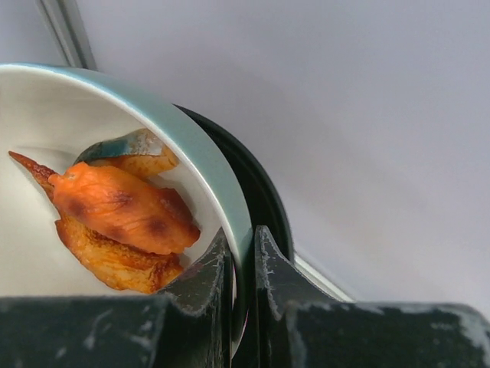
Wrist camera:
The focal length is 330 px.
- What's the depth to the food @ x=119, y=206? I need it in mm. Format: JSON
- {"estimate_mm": 161}
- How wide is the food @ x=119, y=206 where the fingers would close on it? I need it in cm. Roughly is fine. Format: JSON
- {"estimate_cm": 3}
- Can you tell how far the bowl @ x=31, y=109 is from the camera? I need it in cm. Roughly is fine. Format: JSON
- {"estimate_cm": 15}
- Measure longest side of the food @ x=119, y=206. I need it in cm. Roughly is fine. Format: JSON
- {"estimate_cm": 8}
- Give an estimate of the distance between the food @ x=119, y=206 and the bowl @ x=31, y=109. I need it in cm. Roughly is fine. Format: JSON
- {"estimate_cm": 6}
